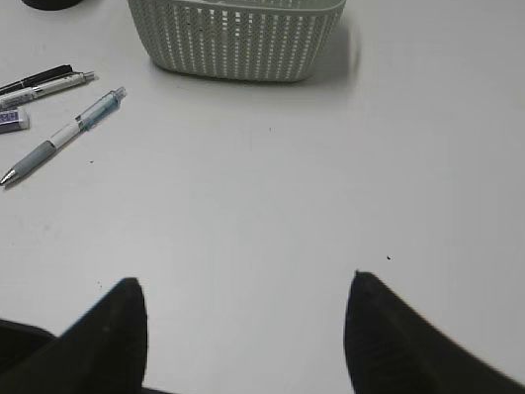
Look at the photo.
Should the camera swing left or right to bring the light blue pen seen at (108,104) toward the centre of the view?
left
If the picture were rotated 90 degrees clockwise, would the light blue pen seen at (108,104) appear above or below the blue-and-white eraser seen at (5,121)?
below
